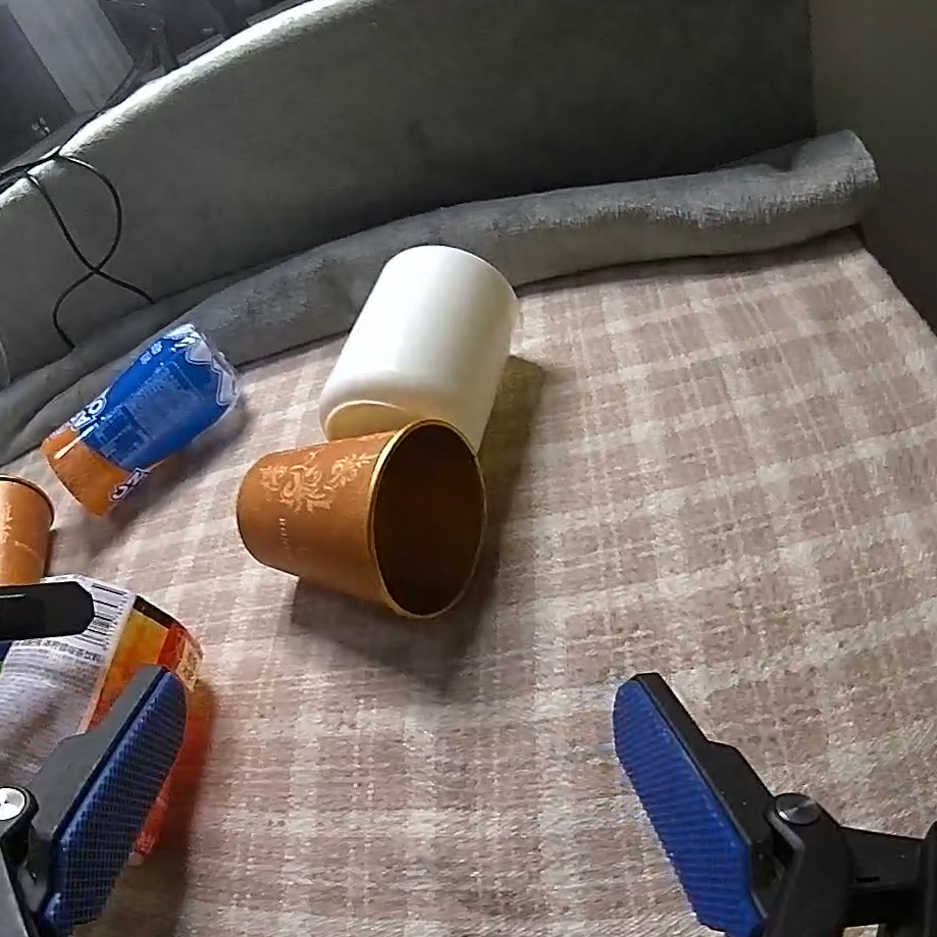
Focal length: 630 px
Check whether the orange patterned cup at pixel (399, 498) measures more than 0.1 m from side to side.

no

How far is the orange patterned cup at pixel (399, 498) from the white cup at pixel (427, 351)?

about 0.060 m

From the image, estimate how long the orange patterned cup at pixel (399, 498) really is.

about 0.095 m

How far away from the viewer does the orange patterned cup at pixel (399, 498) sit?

about 0.256 m

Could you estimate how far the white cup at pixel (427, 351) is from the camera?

about 0.246 m

